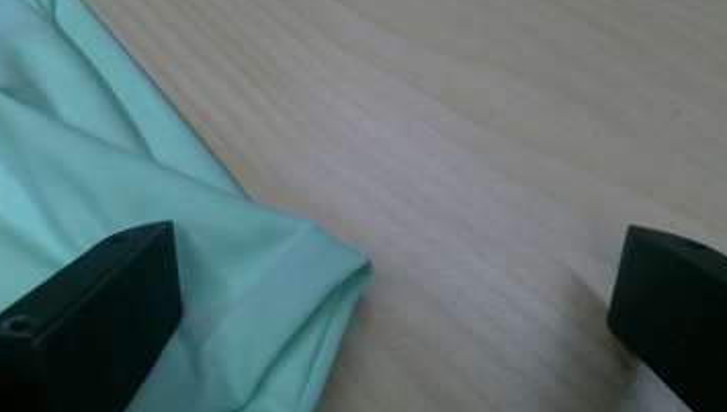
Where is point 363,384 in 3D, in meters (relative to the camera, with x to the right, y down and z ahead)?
(0.000, 0.036, 0.090)

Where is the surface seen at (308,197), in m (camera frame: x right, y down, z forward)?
(-0.014, -0.002, 0.110)

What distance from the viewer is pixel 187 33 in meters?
0.138

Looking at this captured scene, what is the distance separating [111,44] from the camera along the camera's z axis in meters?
0.133

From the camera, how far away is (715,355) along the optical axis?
0.064 metres

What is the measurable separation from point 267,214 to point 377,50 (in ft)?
0.236

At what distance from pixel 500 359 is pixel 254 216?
58mm

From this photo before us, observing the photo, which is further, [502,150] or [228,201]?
[502,150]

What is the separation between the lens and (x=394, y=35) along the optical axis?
137 mm

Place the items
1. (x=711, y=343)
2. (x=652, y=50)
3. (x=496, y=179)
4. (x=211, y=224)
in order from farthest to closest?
(x=652, y=50), (x=496, y=179), (x=211, y=224), (x=711, y=343)

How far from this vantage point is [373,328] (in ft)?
0.311

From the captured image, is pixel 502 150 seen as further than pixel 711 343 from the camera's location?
Yes

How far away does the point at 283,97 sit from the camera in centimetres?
12.5

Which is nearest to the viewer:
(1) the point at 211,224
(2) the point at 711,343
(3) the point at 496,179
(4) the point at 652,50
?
(2) the point at 711,343

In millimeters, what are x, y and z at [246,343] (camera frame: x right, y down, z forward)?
(-20, 24, 77)

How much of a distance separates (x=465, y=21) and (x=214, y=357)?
4.74 inches

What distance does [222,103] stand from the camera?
0.124m

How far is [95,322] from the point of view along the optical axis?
0.188 ft

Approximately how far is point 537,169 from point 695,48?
0.070 meters

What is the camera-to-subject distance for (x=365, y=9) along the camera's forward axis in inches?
5.62

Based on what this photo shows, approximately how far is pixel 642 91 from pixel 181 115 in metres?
0.130

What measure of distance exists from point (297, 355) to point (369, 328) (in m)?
0.022

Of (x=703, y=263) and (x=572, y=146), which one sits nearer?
(x=703, y=263)
